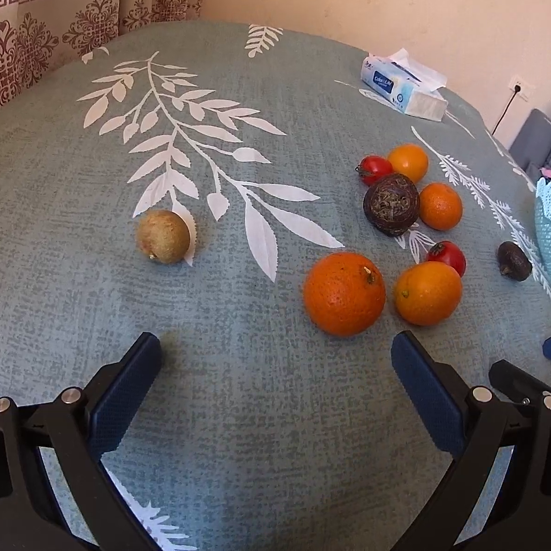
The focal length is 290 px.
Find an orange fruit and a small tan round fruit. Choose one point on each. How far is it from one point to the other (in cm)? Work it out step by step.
Orange fruit: pixel (344, 287), depth ~ 11.6 cm
Small tan round fruit: pixel (163, 236), depth ~ 12.2 cm
Gap across the image ~ 8.2 cm
Depth gap = 12.2 - 11.6 = 0.6 cm
Distance = sqrt(gap across the image**2 + depth gap**2) = sqrt(8.2**2 + 0.6**2) = 8.2 cm
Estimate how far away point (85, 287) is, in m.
0.117
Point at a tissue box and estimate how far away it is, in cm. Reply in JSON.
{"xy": [385, 77], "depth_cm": 34.4}
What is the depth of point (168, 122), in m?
0.213
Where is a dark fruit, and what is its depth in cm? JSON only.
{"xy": [391, 200], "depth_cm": 17.0}
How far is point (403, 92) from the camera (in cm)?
32.6
